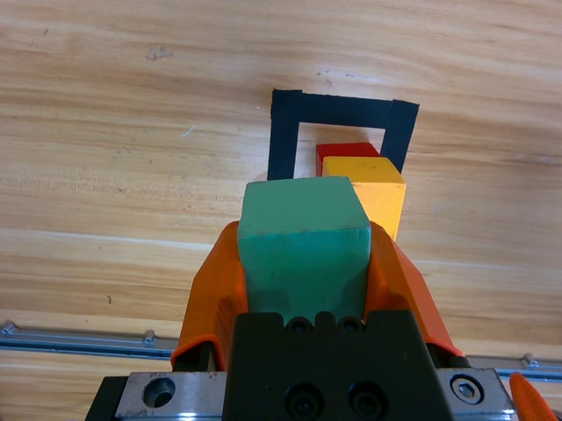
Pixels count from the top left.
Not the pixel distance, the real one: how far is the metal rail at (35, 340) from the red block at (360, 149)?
I'd say 348 mm.
